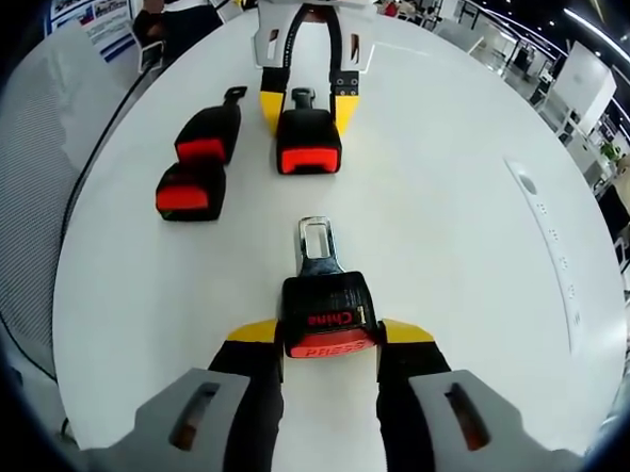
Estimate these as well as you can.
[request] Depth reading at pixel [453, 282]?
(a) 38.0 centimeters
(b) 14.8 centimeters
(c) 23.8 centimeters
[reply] (b)
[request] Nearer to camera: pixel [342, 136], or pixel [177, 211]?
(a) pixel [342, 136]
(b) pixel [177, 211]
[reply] (b)
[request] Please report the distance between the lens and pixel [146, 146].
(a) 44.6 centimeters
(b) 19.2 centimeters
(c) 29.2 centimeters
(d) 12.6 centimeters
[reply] (b)
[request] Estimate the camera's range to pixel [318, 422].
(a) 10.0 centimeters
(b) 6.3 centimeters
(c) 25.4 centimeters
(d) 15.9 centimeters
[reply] (a)
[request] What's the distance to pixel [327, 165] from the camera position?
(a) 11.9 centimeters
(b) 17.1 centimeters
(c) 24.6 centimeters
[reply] (b)
